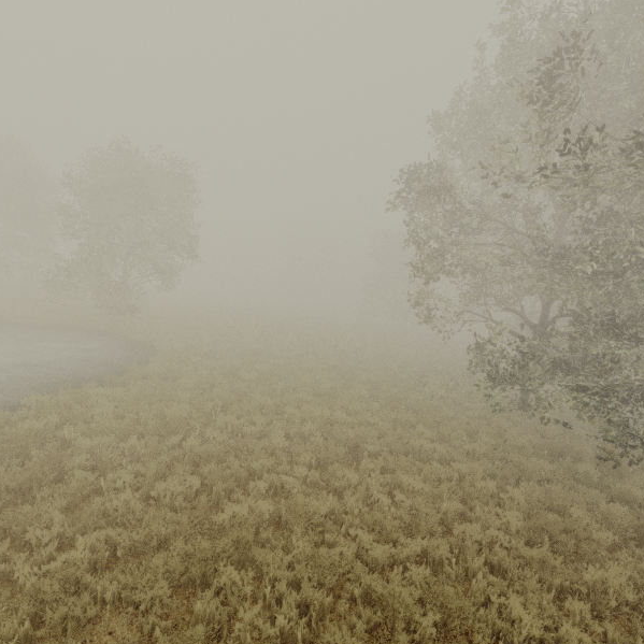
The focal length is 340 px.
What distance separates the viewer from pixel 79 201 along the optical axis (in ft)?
68.8

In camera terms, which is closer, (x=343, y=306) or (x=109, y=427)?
(x=109, y=427)

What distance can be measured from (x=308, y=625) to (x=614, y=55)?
15257 mm

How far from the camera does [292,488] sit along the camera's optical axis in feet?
25.4

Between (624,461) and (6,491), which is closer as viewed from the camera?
(6,491)

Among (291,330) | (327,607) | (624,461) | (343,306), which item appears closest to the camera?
(327,607)

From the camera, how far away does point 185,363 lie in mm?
15971

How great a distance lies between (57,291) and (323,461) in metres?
20.9

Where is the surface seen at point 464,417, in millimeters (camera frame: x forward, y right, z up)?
(13594, 5616, -3759)

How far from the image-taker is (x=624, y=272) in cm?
936

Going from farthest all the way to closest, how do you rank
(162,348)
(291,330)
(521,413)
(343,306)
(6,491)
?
(343,306) → (291,330) → (162,348) → (521,413) → (6,491)

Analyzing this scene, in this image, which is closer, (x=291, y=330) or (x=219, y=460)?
(x=219, y=460)

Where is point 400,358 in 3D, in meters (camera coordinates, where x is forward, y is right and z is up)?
(23.80, 5.42, -2.53)

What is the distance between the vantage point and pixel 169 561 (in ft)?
16.4

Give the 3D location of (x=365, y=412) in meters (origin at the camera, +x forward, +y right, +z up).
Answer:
(11.94, 1.49, -3.12)

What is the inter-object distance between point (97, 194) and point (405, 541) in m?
23.1

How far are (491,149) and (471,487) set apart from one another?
8146 mm

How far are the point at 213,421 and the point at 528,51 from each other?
54.1ft

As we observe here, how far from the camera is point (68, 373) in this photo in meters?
13.1

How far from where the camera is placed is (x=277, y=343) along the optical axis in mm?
23264

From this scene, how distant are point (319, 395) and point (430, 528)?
7.38 meters

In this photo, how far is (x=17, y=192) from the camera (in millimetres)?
26319
